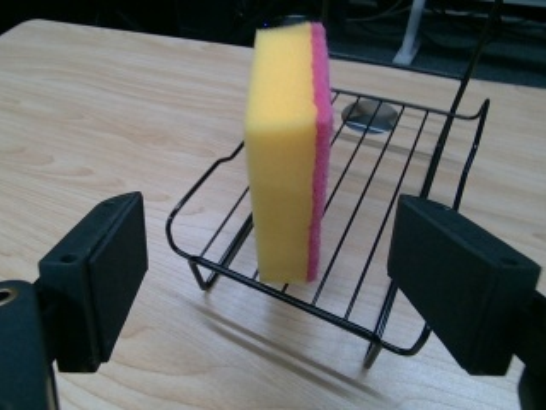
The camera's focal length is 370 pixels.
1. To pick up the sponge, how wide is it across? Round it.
1 inch
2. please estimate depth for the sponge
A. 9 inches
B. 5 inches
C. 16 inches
B.
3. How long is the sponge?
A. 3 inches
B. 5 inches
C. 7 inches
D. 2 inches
B.
